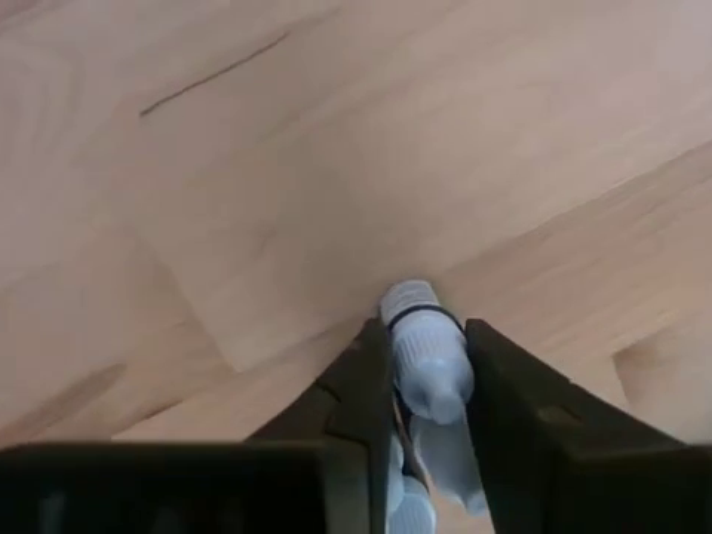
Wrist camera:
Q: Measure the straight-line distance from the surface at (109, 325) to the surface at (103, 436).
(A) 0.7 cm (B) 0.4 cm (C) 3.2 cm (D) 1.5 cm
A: C
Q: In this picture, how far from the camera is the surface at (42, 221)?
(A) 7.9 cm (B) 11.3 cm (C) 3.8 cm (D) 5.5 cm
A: B
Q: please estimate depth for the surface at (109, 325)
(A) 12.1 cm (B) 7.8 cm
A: A
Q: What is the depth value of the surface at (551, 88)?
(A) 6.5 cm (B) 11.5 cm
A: B
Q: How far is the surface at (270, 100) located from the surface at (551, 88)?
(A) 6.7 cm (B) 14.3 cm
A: A
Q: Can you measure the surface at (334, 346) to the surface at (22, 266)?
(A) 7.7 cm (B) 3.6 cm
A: A
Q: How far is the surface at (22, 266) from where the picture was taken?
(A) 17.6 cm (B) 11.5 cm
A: B
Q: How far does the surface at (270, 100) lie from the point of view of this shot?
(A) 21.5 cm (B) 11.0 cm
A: B
